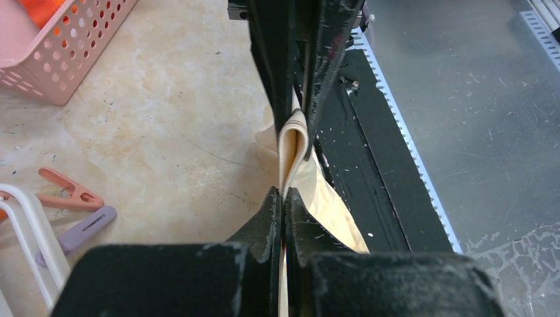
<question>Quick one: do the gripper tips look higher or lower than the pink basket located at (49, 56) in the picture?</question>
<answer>lower</answer>
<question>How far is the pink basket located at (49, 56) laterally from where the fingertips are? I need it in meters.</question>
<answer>0.21 m to the left</answer>
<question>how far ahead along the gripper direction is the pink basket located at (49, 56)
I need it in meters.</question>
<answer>0.15 m</answer>
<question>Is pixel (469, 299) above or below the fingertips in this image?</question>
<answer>below</answer>
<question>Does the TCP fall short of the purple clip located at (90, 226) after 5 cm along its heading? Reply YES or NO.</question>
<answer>NO</answer>
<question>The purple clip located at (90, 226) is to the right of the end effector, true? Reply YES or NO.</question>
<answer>NO</answer>
